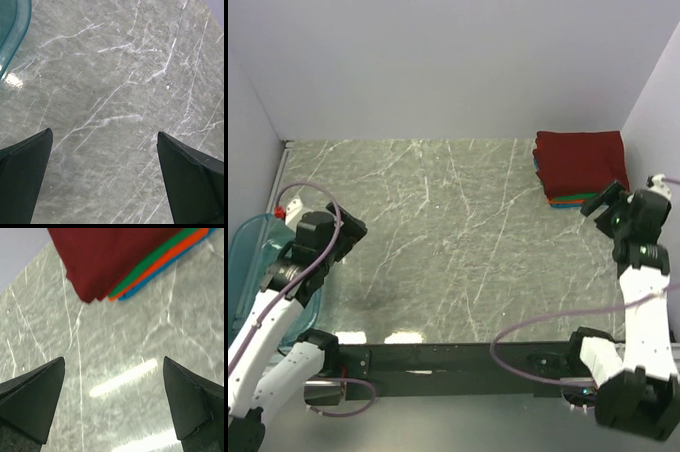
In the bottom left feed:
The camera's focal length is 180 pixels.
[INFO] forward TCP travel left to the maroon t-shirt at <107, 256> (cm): 21
